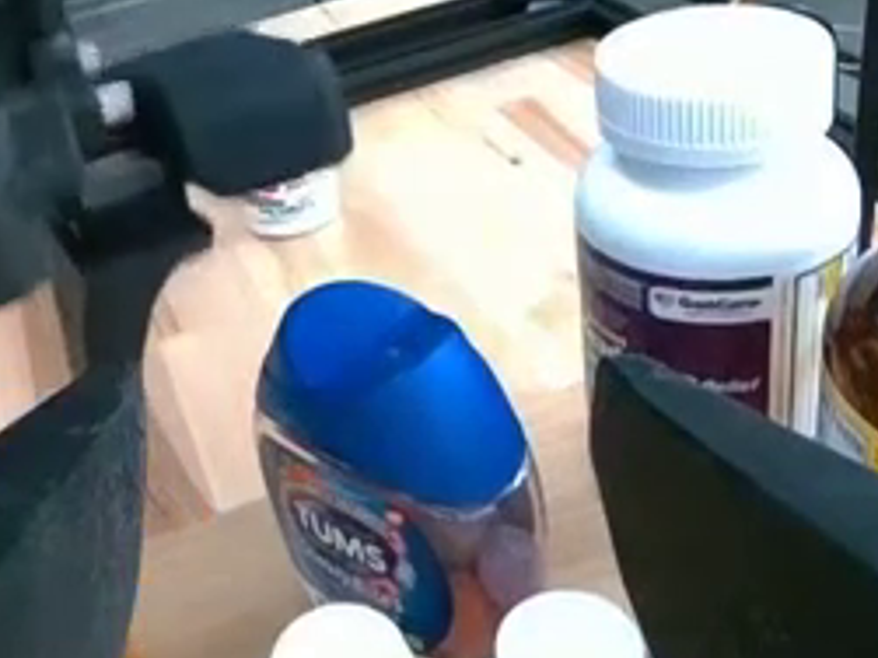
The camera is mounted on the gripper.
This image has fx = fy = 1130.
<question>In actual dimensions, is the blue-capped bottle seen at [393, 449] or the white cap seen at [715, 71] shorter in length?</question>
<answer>white cap</answer>
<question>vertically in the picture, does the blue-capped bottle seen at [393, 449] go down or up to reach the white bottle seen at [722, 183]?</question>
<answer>up</answer>
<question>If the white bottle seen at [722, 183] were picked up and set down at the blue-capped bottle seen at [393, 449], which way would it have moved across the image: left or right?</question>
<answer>left</answer>
